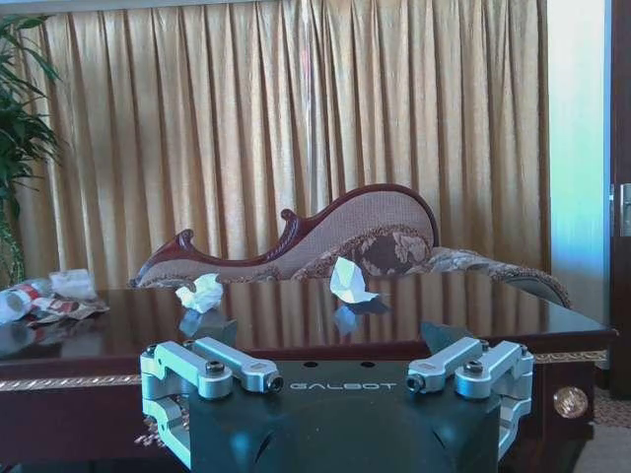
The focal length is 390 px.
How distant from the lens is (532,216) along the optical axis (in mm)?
2631

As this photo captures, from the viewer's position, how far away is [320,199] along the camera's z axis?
8.595 feet

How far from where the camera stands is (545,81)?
2560 millimetres

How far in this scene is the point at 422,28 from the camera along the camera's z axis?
101.14 inches

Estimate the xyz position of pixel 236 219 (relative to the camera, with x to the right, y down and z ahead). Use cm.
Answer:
(-51.2, -13.3, 262.1)

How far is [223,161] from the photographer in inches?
102.52

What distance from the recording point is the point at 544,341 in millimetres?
495

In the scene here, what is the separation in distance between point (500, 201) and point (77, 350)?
271.4 centimetres

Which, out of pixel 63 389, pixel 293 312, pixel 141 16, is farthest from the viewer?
pixel 141 16

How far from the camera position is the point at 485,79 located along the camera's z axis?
101.55 inches

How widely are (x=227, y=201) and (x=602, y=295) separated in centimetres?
219.2

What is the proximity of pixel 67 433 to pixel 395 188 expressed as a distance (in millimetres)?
1824

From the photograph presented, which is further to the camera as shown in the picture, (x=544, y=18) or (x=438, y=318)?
(x=544, y=18)

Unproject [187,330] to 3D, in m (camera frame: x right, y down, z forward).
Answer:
(-0.190, 0.141, 0.591)

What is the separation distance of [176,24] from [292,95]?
892 millimetres

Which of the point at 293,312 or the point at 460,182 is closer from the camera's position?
the point at 293,312

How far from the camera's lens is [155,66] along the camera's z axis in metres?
2.56

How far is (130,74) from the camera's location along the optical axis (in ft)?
8.39

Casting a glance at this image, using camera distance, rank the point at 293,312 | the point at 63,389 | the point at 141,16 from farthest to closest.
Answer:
1. the point at 141,16
2. the point at 293,312
3. the point at 63,389

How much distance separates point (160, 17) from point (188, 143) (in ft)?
2.76

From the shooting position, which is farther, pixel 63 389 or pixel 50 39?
pixel 50 39

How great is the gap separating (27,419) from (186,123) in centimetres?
235.2

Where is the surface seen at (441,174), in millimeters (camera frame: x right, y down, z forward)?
(891, -440, 2647)
